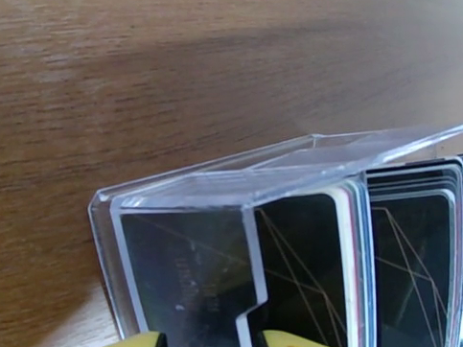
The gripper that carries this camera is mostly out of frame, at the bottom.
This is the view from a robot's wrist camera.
> Before grasping the credit cards at pixel (408, 251), does the gripper need to go left?
No.
> In the wrist camera's image, what's the vertical gap between the credit cards at pixel (408, 251) and the gripper's pointing direction?
Up 1.7 cm.
